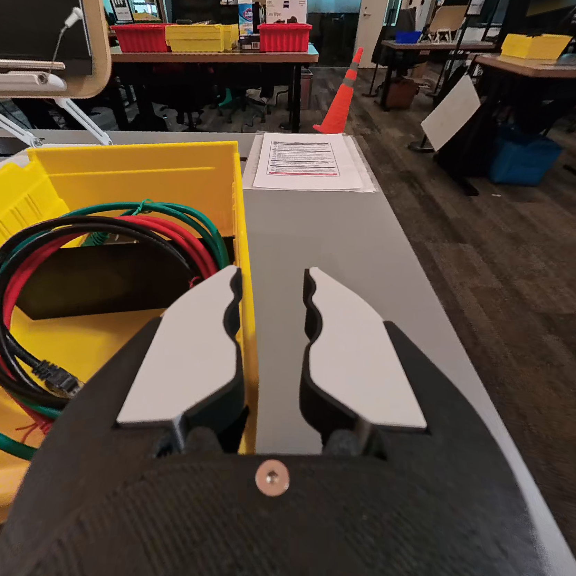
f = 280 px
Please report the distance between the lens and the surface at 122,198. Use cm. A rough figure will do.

30 centimetres

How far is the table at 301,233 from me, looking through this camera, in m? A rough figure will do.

0.36 metres

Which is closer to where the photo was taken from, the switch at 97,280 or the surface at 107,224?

The surface at 107,224

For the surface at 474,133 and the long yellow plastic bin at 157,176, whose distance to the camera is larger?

The surface at 474,133

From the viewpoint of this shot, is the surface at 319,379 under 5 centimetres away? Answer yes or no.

No

